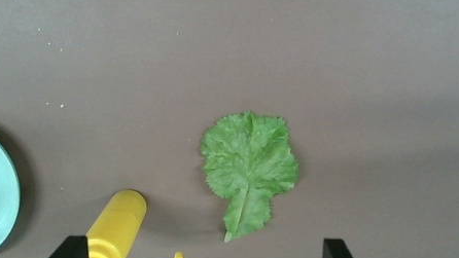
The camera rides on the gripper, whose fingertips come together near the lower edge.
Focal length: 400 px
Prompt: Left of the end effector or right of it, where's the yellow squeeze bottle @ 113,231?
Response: Left

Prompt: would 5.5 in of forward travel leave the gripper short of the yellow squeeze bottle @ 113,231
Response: Yes

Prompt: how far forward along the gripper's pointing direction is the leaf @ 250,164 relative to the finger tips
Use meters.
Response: Approx. 0.328 m

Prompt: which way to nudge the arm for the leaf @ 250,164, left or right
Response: Right

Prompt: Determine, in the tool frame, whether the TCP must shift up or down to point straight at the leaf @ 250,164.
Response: Down

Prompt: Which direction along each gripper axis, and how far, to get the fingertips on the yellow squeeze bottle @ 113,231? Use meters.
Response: Left 0.112 m, down 0.099 m and forward 0.231 m

